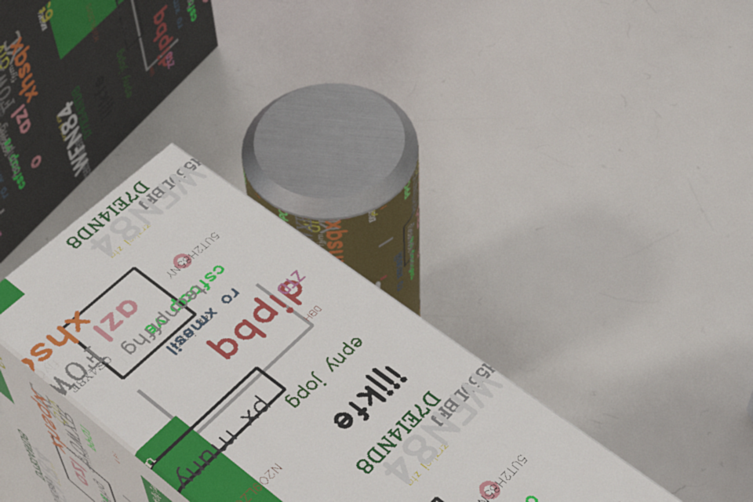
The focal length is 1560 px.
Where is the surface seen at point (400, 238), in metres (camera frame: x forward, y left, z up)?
(0.473, -0.007, 0.004)

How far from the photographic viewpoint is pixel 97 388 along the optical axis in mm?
313

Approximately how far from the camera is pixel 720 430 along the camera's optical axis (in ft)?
1.812

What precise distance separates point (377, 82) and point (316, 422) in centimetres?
36.5

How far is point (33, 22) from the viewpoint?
1.817 ft

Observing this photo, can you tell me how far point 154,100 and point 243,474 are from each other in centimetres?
36.8

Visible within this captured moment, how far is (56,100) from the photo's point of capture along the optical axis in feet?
1.926

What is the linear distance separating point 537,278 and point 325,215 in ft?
0.541

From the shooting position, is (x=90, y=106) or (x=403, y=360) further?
(x=90, y=106)

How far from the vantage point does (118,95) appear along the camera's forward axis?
0.622 metres

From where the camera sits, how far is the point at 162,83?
2.121ft

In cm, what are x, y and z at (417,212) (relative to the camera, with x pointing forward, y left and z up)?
(48.1, -1.3, 1.2)

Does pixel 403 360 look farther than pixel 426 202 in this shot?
No

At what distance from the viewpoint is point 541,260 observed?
0.599 metres

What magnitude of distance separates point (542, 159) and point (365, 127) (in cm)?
17.9

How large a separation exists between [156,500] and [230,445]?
2.3cm

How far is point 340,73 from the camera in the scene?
66.1 cm

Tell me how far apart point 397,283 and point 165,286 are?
0.169 m

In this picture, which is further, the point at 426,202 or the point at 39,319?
the point at 426,202

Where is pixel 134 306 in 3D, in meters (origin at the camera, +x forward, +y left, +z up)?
(0.325, 0.051, -0.012)

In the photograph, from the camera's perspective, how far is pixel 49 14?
560 millimetres
